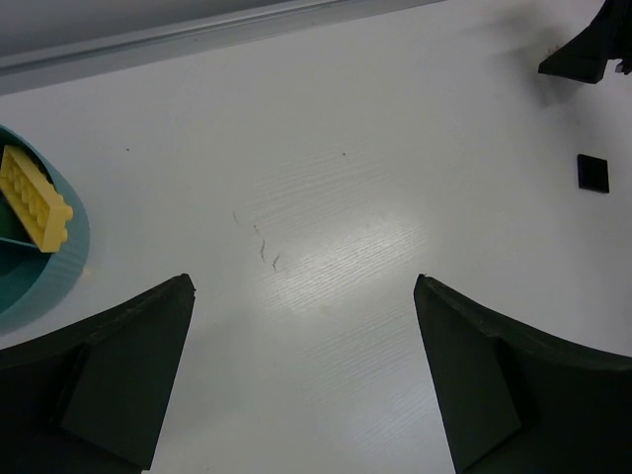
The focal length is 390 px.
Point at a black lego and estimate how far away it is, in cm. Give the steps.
Pixel: (592, 171)
Edge pixels: (592, 157), (592, 191)
Size in pixels = 191 − 157 = 34 px
True size ≈ 4.8 cm
Distance = focal length × true size ÷ size in pixels = 390 × 4.8 ÷ 34 = 55.1 cm
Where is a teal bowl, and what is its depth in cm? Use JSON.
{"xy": [61, 267], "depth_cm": 26.6}
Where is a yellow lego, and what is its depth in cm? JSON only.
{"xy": [35, 197], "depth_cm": 24.8}
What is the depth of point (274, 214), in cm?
39.0
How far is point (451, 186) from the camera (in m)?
0.46
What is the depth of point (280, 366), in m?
0.36
